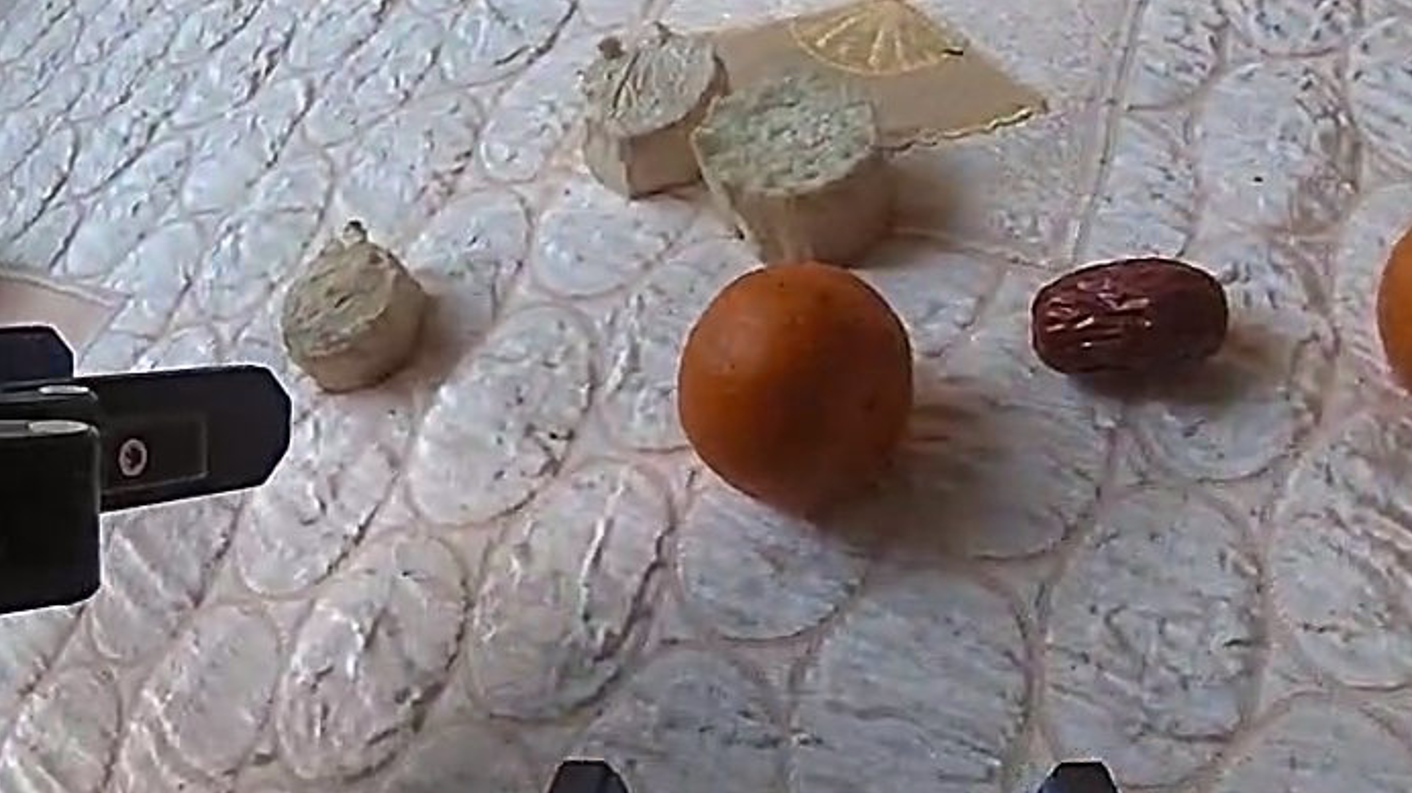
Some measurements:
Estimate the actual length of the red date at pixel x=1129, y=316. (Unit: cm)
Roughly 3.0 cm at its longest.
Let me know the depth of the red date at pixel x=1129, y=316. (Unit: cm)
Roughly 17.5 cm from the viewpoint.
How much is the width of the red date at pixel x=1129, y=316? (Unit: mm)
Around 19 mm, I'd say.
